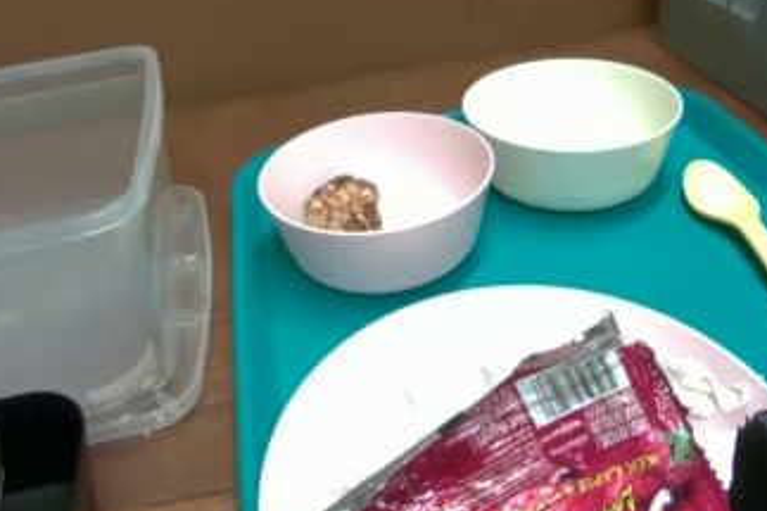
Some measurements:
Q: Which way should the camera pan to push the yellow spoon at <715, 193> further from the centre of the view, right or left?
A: left
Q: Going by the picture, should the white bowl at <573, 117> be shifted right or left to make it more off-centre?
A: right
